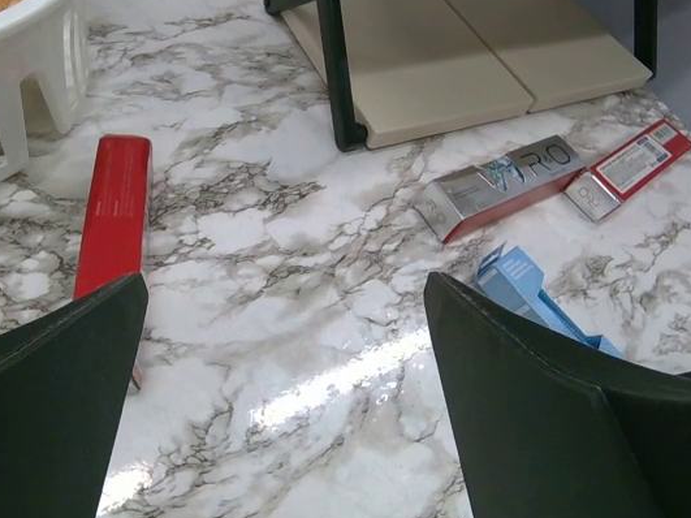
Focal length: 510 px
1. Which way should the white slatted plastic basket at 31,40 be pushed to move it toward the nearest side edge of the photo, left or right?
left
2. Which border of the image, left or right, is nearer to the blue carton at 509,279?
right
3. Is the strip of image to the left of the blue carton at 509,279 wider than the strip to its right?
yes
